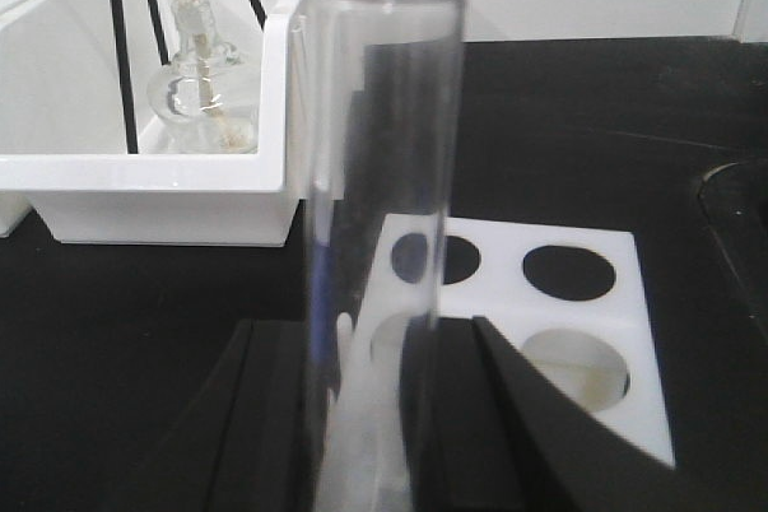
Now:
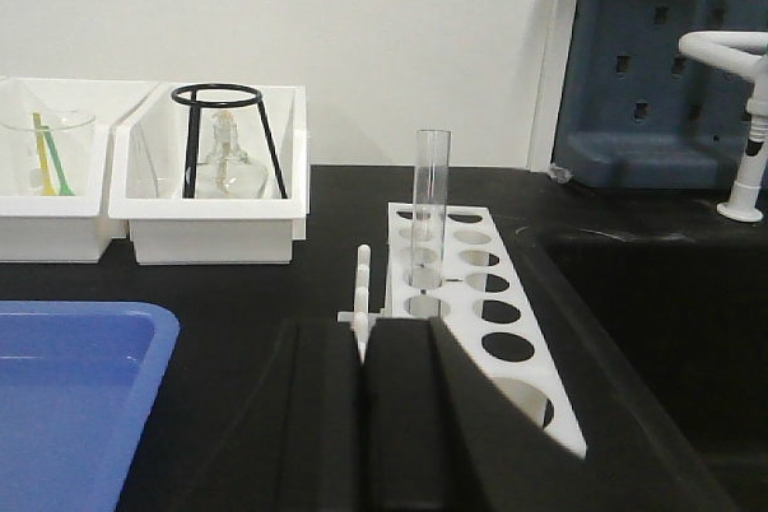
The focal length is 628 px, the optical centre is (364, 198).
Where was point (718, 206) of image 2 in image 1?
out of view
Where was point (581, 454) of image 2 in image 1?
out of view
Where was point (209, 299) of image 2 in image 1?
[131, 327]
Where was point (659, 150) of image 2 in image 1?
out of view
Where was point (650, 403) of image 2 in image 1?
out of view
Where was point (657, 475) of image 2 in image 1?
out of view
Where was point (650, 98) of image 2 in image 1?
out of view
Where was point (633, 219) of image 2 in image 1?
out of view
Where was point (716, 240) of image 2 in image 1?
out of view
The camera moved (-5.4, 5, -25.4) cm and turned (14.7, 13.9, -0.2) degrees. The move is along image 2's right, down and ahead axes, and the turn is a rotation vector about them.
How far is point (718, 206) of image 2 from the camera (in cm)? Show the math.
In image 1: out of view, so can't triangulate
Depth by eye: about 70.9 cm
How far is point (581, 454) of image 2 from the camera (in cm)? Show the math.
In image 1: out of view, so can't triangulate
Depth by eye: about 28.9 cm
